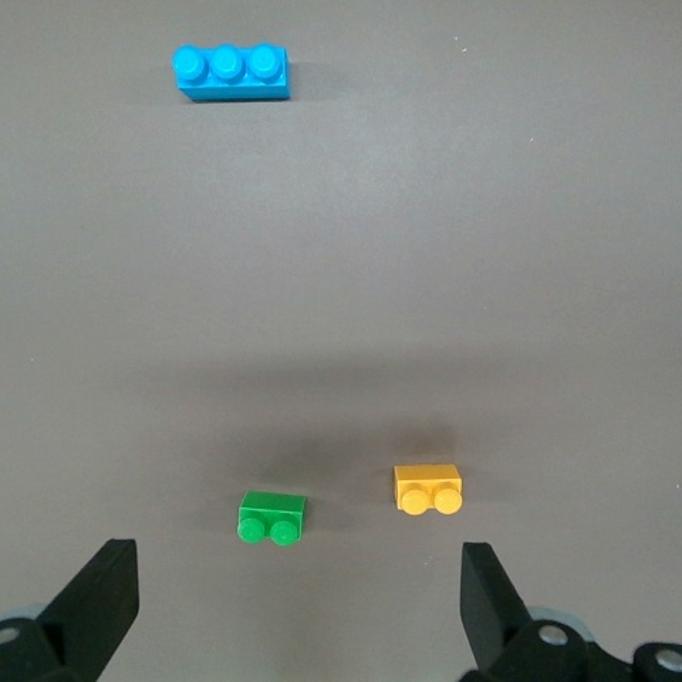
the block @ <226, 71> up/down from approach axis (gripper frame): Up by 265 millimeters.
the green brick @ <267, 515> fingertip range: 389 millimeters.
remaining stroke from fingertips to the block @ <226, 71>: 315 millimeters.
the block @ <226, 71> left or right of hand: Left.
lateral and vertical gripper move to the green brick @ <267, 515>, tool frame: Left by 58 millimeters / down by 133 millimeters.
